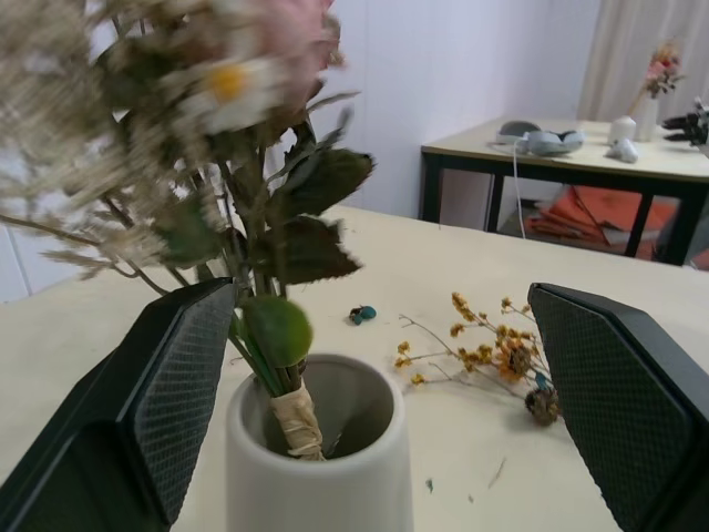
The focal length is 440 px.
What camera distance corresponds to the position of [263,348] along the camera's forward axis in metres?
0.145

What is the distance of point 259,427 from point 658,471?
4.75 inches

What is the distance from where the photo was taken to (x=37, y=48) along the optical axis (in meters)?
0.107

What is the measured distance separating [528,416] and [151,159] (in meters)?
0.307

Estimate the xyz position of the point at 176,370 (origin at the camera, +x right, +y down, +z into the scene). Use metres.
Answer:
(-0.028, 0.016, 0.069)

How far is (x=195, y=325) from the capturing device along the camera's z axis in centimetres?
7.8

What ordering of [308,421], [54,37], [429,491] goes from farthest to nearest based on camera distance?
[429,491]
[308,421]
[54,37]

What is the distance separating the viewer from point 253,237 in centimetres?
13.4

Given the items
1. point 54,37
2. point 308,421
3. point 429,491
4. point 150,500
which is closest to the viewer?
point 150,500

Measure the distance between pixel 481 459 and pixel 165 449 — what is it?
0.265 m

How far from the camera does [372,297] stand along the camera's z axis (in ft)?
1.598

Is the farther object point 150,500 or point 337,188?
point 337,188

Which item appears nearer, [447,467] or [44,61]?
[44,61]

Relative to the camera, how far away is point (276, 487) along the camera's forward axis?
0.134 meters

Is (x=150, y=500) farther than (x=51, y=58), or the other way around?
(x=51, y=58)

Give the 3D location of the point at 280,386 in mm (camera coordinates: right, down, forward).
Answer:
(-24, 40, 149)

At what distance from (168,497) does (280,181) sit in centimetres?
9.3

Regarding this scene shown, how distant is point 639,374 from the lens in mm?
65

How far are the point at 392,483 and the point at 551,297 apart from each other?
78 mm

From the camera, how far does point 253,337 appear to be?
0.144m

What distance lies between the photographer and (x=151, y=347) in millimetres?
67

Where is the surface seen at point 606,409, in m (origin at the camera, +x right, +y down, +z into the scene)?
(0.043, 0.024, 0.072)
